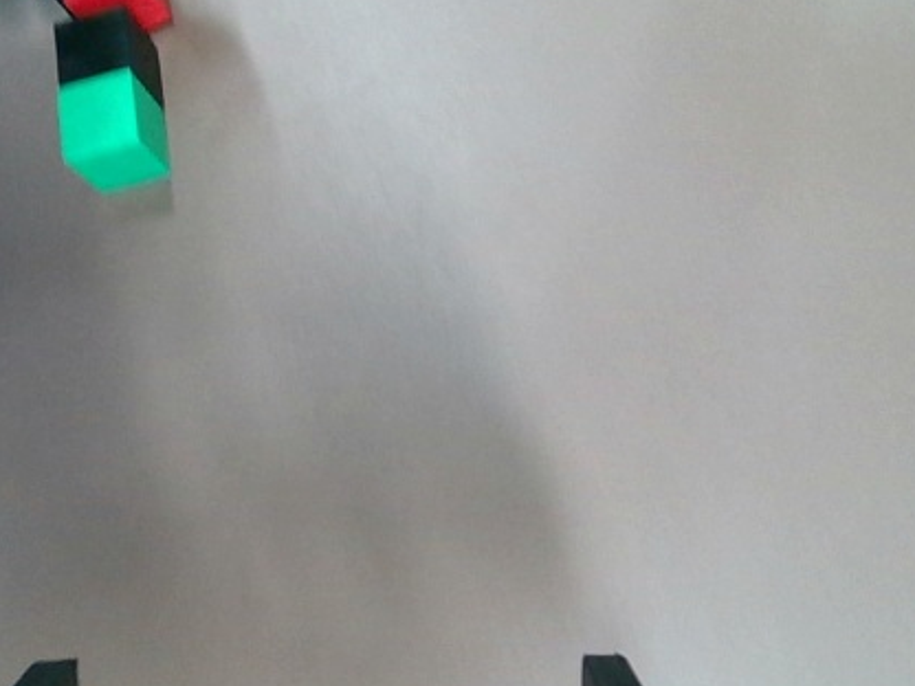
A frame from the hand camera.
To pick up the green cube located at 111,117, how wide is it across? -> 4.5 cm
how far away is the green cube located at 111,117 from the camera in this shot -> 36.0 cm
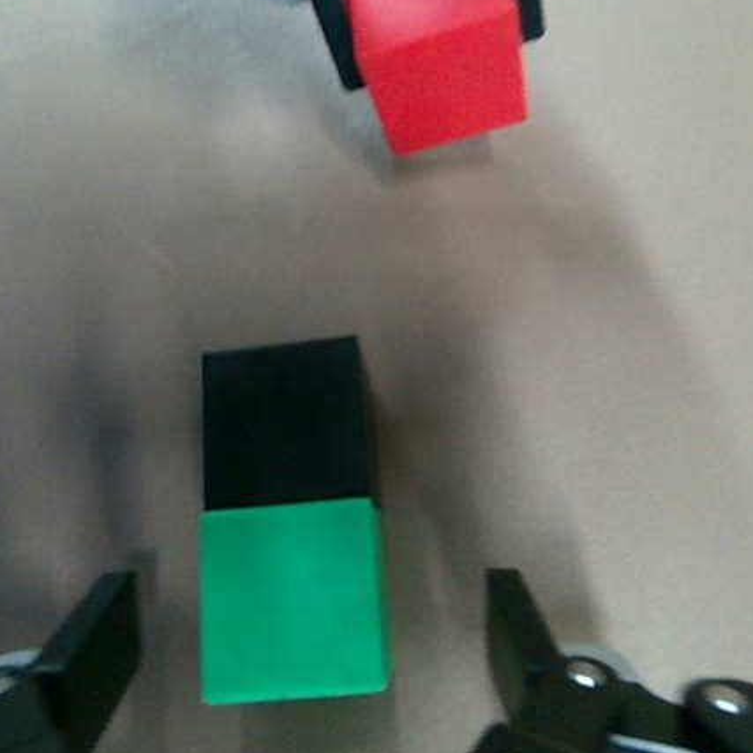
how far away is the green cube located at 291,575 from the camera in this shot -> 13.3 cm
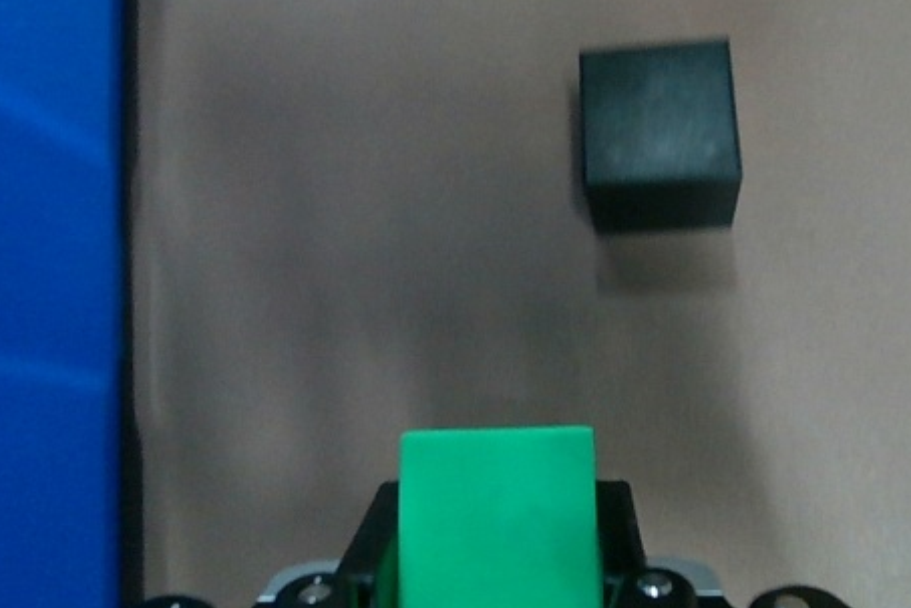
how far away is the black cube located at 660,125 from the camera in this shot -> 16.8 cm
